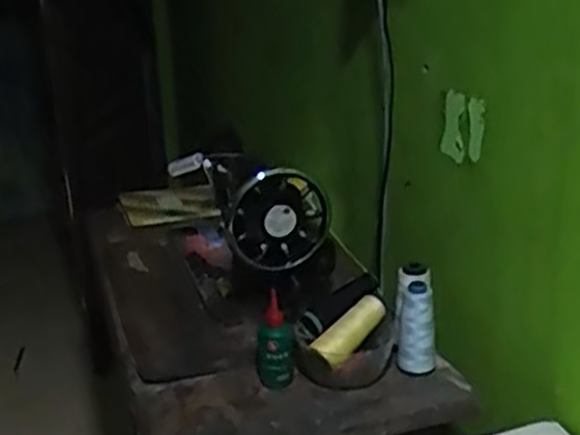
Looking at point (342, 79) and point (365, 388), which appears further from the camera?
point (342, 79)

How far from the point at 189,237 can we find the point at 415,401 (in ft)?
1.75

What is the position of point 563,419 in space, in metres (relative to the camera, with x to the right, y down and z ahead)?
(0.281, 0.208, 0.806)

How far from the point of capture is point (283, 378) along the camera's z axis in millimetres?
924

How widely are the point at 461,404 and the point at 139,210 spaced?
711 millimetres

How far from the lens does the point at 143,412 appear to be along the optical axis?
0.89 metres

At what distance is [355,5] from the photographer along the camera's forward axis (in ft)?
3.63

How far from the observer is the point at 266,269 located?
0.98 metres

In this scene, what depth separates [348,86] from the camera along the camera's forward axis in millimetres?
1225

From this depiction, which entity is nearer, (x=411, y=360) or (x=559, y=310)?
(x=559, y=310)

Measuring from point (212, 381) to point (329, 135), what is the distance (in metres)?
0.51

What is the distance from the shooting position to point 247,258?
38.19 inches

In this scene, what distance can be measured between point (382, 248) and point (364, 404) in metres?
0.28

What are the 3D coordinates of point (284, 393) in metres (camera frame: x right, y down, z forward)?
(-0.007, 0.207, 0.920)

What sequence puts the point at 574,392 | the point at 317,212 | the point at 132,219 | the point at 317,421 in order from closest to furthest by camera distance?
the point at 574,392, the point at 317,421, the point at 317,212, the point at 132,219

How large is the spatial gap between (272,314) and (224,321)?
0.559 feet

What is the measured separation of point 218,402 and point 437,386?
0.26 meters

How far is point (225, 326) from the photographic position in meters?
1.02

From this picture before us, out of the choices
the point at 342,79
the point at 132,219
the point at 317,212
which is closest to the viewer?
the point at 317,212

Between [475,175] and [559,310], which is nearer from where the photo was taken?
[559,310]

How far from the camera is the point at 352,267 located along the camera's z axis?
1.07 metres

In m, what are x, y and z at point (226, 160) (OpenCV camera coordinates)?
(-0.092, -0.083, 1.131)

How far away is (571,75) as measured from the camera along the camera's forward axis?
2.448 feet
